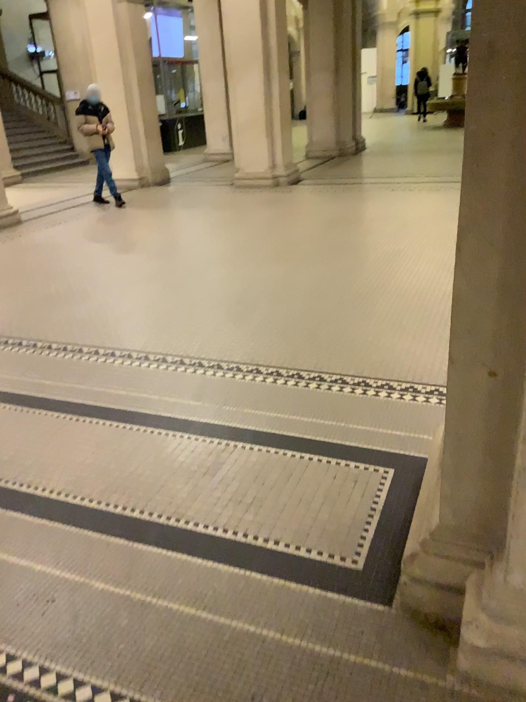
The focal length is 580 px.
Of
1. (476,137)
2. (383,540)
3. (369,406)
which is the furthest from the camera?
(369,406)

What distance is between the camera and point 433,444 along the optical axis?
8.02 ft

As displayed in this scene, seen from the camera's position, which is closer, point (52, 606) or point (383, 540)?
point (52, 606)

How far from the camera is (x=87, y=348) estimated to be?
3816mm

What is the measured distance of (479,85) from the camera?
1.23m

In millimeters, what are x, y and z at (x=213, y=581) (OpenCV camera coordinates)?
(-157, 777, 1907)

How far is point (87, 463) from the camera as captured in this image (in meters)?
2.60

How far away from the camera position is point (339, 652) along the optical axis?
164cm

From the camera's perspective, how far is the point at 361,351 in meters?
3.49

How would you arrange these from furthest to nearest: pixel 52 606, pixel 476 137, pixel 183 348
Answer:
1. pixel 183 348
2. pixel 52 606
3. pixel 476 137

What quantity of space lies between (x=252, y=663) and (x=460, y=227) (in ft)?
4.23

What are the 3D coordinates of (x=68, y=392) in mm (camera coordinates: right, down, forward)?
(-1085, 274, 3275)

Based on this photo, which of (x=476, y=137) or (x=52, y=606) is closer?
(x=476, y=137)

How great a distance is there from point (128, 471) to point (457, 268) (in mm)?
1689

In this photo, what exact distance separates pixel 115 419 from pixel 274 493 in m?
1.04

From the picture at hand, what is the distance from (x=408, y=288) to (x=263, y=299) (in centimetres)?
111

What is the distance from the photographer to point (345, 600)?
1809 mm

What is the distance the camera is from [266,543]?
206cm

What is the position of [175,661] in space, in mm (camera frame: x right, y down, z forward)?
(-244, 895, 1646)

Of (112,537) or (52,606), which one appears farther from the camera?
(112,537)

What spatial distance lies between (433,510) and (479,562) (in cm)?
21

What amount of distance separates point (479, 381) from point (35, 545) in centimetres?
166

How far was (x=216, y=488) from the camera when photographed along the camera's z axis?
237 centimetres
